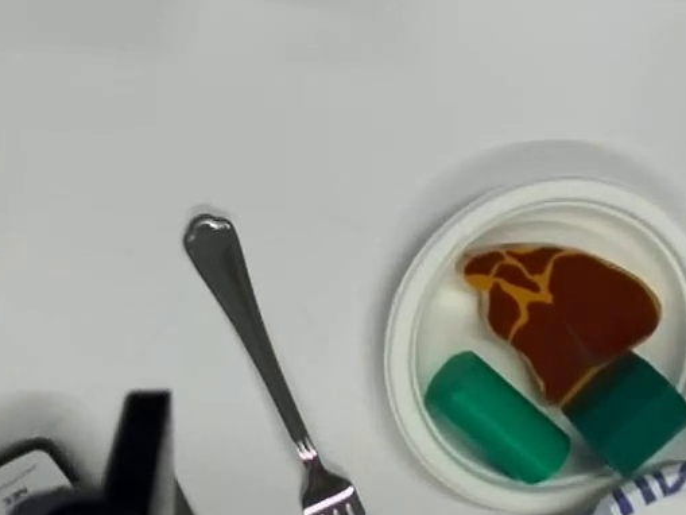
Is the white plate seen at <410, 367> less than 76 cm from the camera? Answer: Yes.
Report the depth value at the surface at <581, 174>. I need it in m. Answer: ~0.444 m.
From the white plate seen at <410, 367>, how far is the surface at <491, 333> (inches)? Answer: ~1.7 in.
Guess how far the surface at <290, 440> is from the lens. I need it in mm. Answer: ~440 mm.
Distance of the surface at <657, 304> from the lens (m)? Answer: ~0.449 m.
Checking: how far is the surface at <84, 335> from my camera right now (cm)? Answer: ~41.2 cm.
